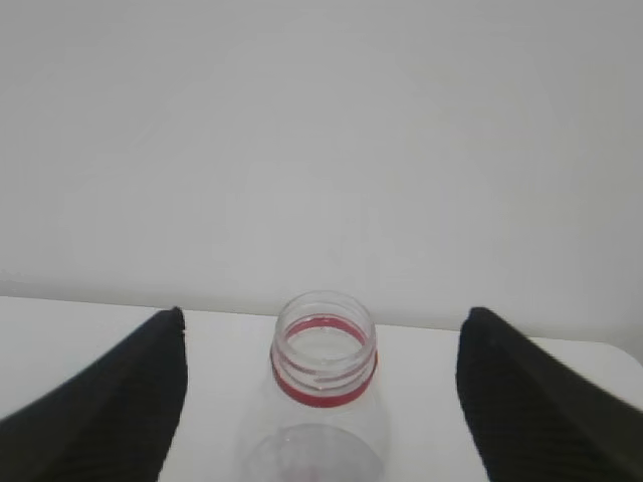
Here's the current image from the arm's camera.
Query: Which one is less deep in the scene, the point at 391,290 or the point at 192,401?
Result: Going with the point at 192,401.
Query: In this picture, how far from the camera is the point at 465,95? A rough figure will do.
Result: About 331 millimeters.
Query: Find the depth of the point at 15,191. A rough figure will do.
Result: It's roughly 401 millimeters from the lens.
Query: What's the camera depth reading for the point at 521,67? A rough figure will do.
Result: Roughly 317 millimeters from the viewpoint.
Query: Find the distance between the point at 36,290 and the camera. A rough figure will do.
Result: That's 464 millimeters.
Query: How far into the scene is the point at 307,378, counting from the camera? A rough figure will do.
Result: Depth: 138 millimeters.
Query: Any idea how far the point at 192,401 is from the point at 465,95? A rough figure will do.
Result: About 294 millimeters, straight-line.
Query: Distance between the point at 521,67 and the point at 391,290 please
A rough figure will do.
Result: 211 millimeters or so.
